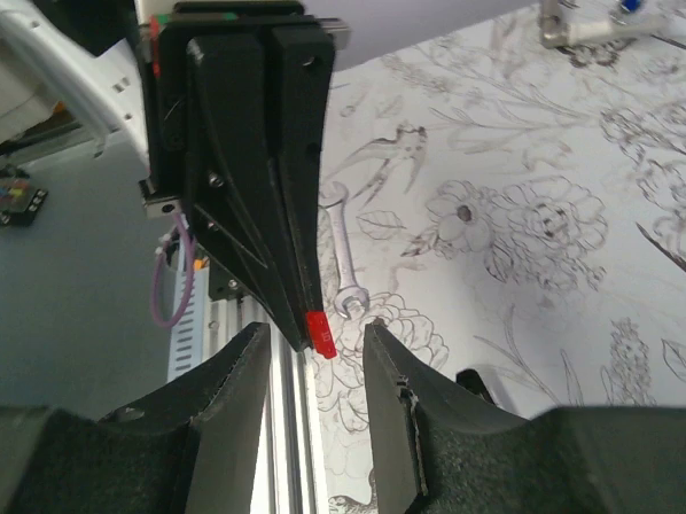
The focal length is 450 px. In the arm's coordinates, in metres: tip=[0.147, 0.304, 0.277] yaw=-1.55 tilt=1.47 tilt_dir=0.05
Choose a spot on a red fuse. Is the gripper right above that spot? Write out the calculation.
Red fuse: pixel (317, 321)
Spot straight below the gripper: (403, 478)
Offset right in the picture ~ -0.006 m
Offset up in the picture ~ 0.022 m
Picture right, in the arm's axes = (cos(yaw), sin(yaw)) = (cos(-1.55), sin(-1.55)) = (0.021, -1.000)
Picture up, in the arm's axes = (-sin(yaw), cos(yaw)) = (1.000, 0.021)
Move = offset right * picture right + offset up * picture up = -0.006 * (0.021, -1.000) + 0.022 * (1.000, 0.021) = (0.022, 0.006) m
New position = tip + move = (0.147, 0.304) + (0.022, 0.006) = (0.169, 0.310) m
Length of the move = sqrt(0.022**2 + 0.006**2) = 0.023 m
Lined up (within 0.02 m)? 0.023 >= 0.02, so no
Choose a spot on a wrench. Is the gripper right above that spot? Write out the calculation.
Wrench: pixel (353, 295)
Spot straight below the gripper: (403, 478)
Offset right in the picture ~ -0.034 m
Offset up in the picture ~ 0.179 m
Picture right, in the arm's axes = (cos(yaw), sin(yaw)) = (cos(-1.55), sin(-1.55)) = (0.021, -1.000)
Picture up, in the arm's axes = (-sin(yaw), cos(yaw)) = (1.000, 0.021)
Move = offset right * picture right + offset up * picture up = -0.034 * (0.021, -1.000) + 0.179 * (1.000, 0.021) = (0.178, 0.038) m
New position = tip + move = (0.147, 0.304) + (0.178, 0.038) = (0.325, 0.342) m
Length of the move = sqrt(0.178**2 + 0.038**2) = 0.182 m
Lined up (within 0.02 m)? 0.182 >= 0.02, so no
